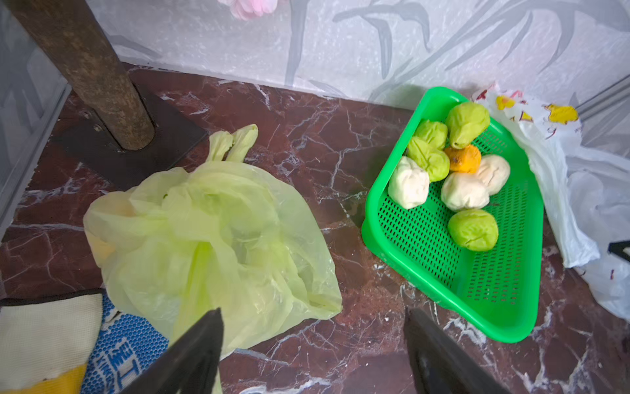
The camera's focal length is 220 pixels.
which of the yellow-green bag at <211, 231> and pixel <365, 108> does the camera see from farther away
It's pixel <365, 108>.

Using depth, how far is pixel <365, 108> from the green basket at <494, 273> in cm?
It comes to 37.9 cm.

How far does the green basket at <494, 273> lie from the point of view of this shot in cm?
Somewhere near 35.7 cm.

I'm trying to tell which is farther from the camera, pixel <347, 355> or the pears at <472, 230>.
The pears at <472, 230>, by depth.

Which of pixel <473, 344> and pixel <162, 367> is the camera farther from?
Pixel <473, 344> sits farther back.

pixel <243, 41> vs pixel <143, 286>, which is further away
pixel <243, 41>

